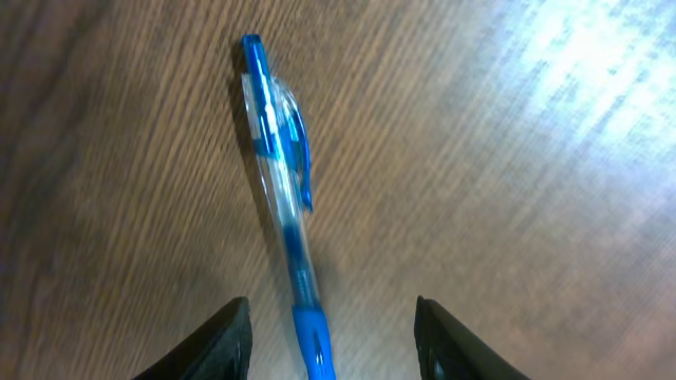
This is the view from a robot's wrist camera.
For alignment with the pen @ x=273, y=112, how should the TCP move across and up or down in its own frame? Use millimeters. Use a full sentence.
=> It's 18 mm to the left and 49 mm up in the gripper's frame.
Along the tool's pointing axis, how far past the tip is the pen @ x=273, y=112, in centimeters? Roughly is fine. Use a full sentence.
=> For the fingertips to be even with the pen @ x=273, y=112, the arm must advance 3 cm.
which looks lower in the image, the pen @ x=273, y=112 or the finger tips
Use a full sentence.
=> In the image, the finger tips appear lower than the pen @ x=273, y=112.
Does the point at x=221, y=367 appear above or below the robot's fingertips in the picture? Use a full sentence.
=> In the picture, the point at x=221, y=367 is below the robot's fingertips.
